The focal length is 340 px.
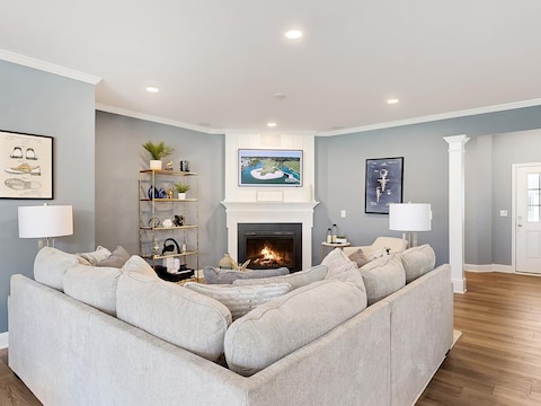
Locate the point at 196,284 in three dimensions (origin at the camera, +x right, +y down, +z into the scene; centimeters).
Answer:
(-35, 39, 164)

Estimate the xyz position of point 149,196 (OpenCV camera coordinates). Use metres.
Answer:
(-1.75, -0.09, 5.03)

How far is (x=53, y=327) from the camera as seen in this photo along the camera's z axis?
1.91 m

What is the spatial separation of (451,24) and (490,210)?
506 centimetres

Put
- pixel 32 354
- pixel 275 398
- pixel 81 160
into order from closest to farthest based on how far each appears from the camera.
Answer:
pixel 275 398
pixel 32 354
pixel 81 160

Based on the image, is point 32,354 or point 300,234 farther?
point 300,234

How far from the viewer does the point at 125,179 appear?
191 inches

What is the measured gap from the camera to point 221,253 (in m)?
5.89

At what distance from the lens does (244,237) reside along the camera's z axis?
5.86m

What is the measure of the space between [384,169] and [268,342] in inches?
191

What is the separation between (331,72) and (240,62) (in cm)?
88

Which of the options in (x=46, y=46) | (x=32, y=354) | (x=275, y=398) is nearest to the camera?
(x=275, y=398)

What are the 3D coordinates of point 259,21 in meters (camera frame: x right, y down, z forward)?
(-0.07, -1.25, 2.38)

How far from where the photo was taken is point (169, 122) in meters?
5.29

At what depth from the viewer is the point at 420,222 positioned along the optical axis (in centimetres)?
323

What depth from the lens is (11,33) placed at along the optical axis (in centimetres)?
265

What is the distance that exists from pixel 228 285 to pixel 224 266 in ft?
7.85

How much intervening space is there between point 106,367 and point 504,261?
6.91 metres

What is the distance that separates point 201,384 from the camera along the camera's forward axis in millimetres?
1066

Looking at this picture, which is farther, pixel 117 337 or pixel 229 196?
pixel 229 196

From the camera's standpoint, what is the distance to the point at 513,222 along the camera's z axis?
6.14m

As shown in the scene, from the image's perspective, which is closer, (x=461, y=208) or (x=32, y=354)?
(x=32, y=354)

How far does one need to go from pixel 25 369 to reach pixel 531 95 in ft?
17.9
